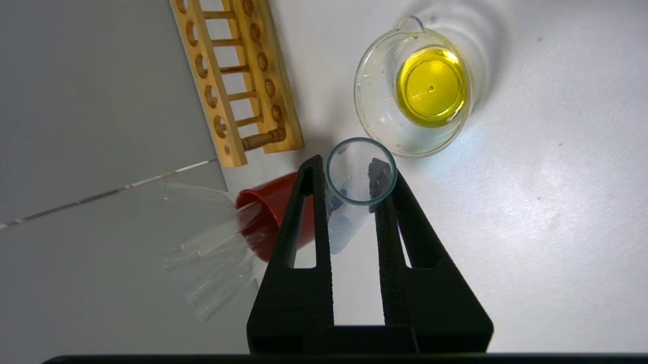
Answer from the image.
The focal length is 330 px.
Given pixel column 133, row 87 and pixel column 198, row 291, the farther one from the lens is pixel column 198, row 291.
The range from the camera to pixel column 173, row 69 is 48.1 centimeters.
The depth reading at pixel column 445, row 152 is 26.0 centimeters.
